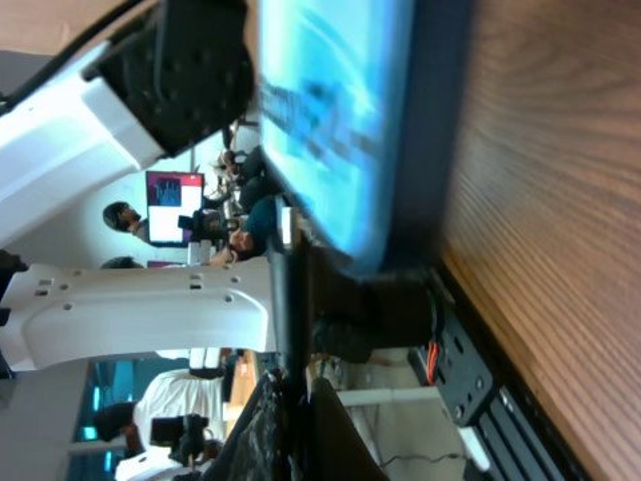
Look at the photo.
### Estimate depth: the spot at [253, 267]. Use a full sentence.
Seen from the camera, the spot at [253, 267] lies at a depth of 33.7 cm.

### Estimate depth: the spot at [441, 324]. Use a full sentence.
Seen from the camera, the spot at [441, 324] lies at a depth of 38.5 cm.

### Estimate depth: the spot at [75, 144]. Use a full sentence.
Seen from the camera, the spot at [75, 144] lies at a depth of 21.5 cm.

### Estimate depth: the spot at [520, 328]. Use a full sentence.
Seen from the camera, the spot at [520, 328] lies at a depth of 33.1 cm.

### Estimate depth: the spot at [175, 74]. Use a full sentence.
Seen from the camera, the spot at [175, 74] lies at a depth of 19.5 cm.

